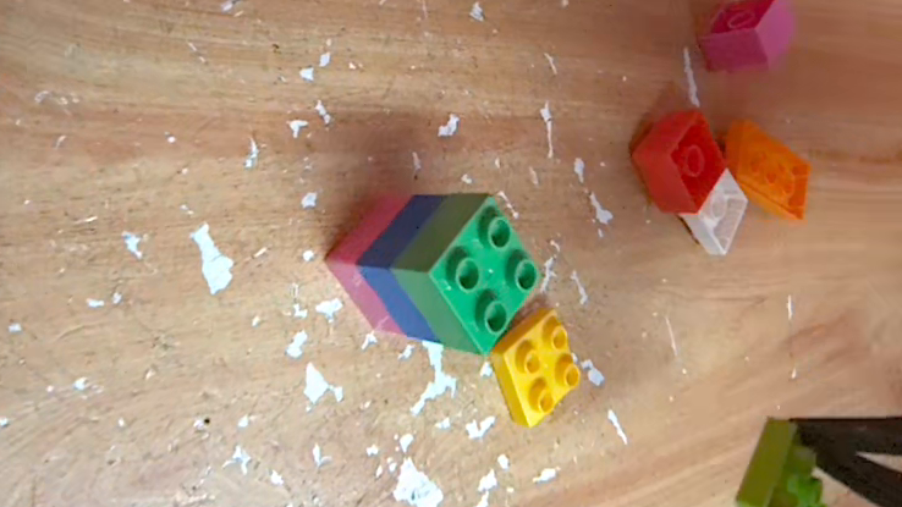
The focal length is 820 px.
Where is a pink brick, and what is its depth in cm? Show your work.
Position in the image: (752, 31)
Edges: (700, 44), (793, 25)
Size in the image = √((793 - 700)² + (44 - 25)²) = 95 px
Physical size ≈ 4.3 cm
Depth = focal length · physical size / size in the image = 820 · 4.3 / 95 = 37.1 cm
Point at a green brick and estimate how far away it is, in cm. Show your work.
Position in the image: (466, 269)
Edges: (422, 227), (517, 315)
Size in the image = √((517 - 422)² + (315 - 227)²) = 129 px
Physical size ≈ 3.6 cm
Depth = focal length · physical size / size in the image = 820 · 3.6 / 129 = 22.9 cm
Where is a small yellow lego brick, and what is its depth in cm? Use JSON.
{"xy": [539, 372], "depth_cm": 31.2}
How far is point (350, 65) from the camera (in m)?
0.281
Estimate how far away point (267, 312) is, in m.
0.260
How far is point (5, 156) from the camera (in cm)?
21.6
